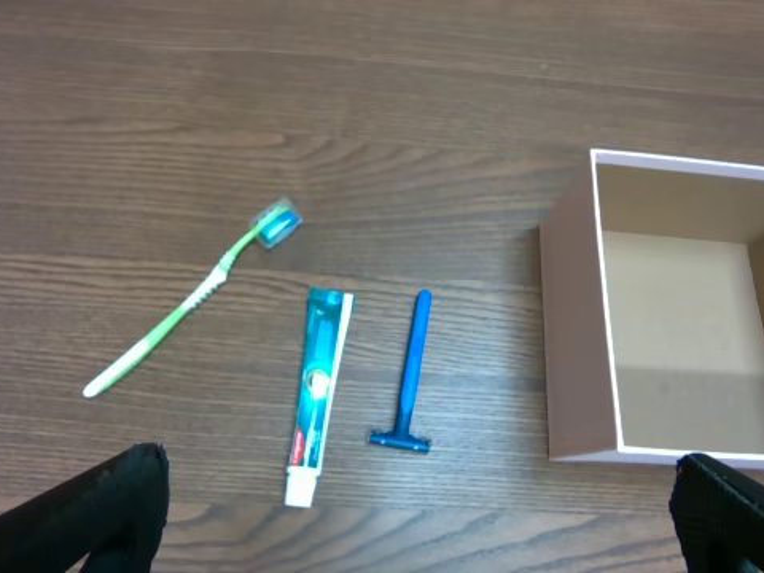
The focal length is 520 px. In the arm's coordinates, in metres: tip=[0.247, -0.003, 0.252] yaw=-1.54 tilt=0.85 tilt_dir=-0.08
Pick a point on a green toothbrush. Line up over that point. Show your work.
Green toothbrush: pixel (279, 220)
Where the gripper would land: (369, 488)
Offset right in the image: about -0.076 m
Offset up in the image: about 0.185 m
Image right, in the arm's axes = (cos(yaw), sin(yaw)) = (cos(-1.54), sin(-1.54)) = (0.031, -1.000)
Image up, in the arm's axes = (-sin(yaw), cos(yaw)) = (1.000, 0.031)
Move = offset right * image right + offset up * image up = -0.076 * (0.031, -1.000) + 0.185 * (1.000, 0.031) = (0.183, 0.082) m
Goal = tip + move = (0.247, -0.003) + (0.183, 0.082) = (0.430, 0.079) m
Distance to move = sqrt(0.183^2 + 0.082^2) = 0.201 m
Lined up to begin with (within 0.02 m)? 0.201 >= 0.02, so no
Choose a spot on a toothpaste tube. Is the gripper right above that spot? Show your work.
Toothpaste tube: pixel (331, 303)
Where the gripper would land: (369, 488)
Offset right in the image: about -0.033 m
Offset up in the image: about 0.124 m
Image right, in the arm's axes = (cos(yaw), sin(yaw)) = (cos(-1.54), sin(-1.54)) = (0.031, -1.000)
Image up, in the arm's axes = (-sin(yaw), cos(yaw)) = (1.000, 0.031)
Move = offset right * image right + offset up * image up = -0.033 * (0.031, -1.000) + 0.124 * (1.000, 0.031) = (0.123, 0.037) m
Goal = tip + move = (0.247, -0.003) + (0.123, 0.037) = (0.370, 0.034) m
Distance to move = sqrt(0.123^2 + 0.037^2) = 0.128 m
Lined up (within 0.02 m)? 0.128 >= 0.02, so no
